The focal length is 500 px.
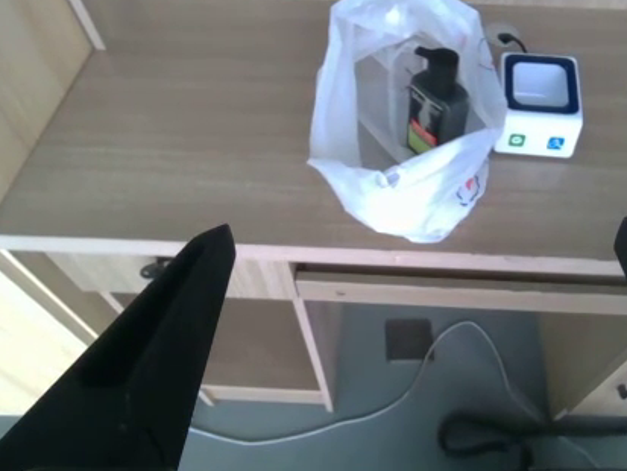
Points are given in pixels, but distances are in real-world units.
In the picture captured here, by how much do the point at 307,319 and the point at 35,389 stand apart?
1.948 ft

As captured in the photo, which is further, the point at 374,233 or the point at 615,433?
the point at 615,433

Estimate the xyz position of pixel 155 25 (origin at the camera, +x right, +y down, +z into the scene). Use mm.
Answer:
(-230, -309, 793)

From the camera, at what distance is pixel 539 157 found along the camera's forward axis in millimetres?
577

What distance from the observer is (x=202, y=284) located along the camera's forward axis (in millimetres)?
115

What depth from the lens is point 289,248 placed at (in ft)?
1.73

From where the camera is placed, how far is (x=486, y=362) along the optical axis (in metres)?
1.13

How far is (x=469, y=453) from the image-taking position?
1.02m

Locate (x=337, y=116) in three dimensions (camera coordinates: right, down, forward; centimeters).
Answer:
(2.7, -12.7, 55.1)

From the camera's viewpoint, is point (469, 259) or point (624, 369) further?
point (624, 369)

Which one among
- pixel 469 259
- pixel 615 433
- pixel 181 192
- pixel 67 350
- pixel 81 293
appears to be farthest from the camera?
pixel 615 433

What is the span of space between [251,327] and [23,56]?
0.68 m

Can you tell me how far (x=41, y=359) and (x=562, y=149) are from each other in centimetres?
82.9

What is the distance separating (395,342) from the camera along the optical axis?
1.19m

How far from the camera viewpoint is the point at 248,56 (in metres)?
0.73

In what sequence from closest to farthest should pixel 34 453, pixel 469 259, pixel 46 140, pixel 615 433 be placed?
1. pixel 34 453
2. pixel 469 259
3. pixel 46 140
4. pixel 615 433

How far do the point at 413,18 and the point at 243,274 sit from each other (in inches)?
14.97

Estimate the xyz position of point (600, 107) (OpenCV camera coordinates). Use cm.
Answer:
(36.9, -16.6, 61.8)

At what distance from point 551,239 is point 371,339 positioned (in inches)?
29.22

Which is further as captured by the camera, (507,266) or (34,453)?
(507,266)

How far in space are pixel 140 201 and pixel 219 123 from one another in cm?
14.2

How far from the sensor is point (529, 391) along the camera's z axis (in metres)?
1.08

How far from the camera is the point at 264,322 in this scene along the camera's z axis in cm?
114.8
